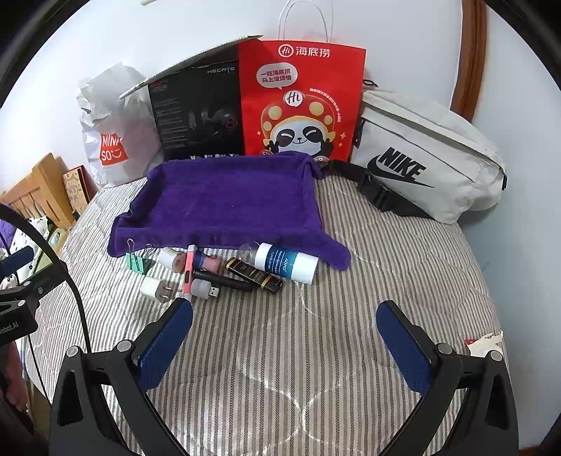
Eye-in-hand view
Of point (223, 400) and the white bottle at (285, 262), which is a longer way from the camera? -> white bottle at (285, 262)
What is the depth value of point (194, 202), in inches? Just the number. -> 14.6
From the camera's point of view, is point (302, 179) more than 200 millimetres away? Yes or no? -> Yes
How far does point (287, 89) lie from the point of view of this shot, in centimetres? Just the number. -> 33.2
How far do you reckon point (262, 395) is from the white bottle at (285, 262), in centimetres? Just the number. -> 15.7
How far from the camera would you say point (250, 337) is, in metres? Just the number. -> 0.226
